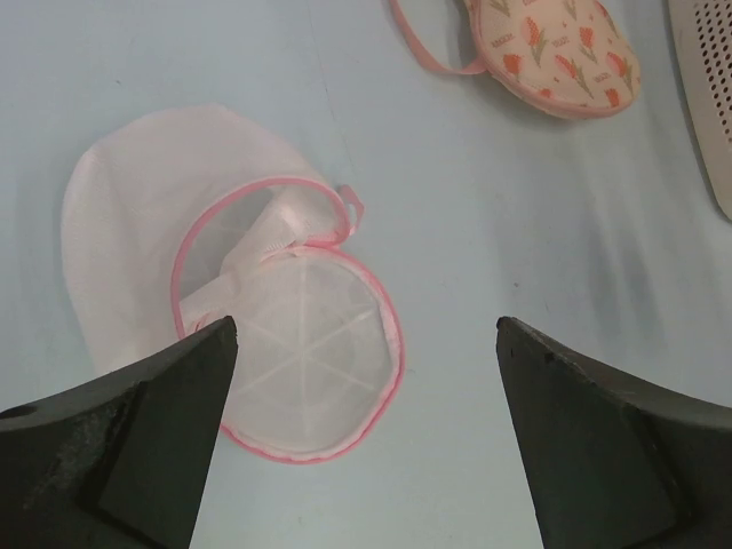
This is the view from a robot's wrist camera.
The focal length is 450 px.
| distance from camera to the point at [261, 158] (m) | 0.304 |
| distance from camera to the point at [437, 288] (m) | 0.389 |
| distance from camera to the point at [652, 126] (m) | 0.491 |
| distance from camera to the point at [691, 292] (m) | 0.452 |
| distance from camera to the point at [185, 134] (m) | 0.299 |
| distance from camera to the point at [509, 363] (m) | 0.138 |
